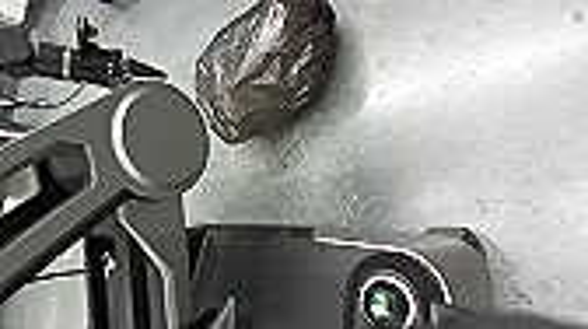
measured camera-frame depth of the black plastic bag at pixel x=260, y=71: 63cm.
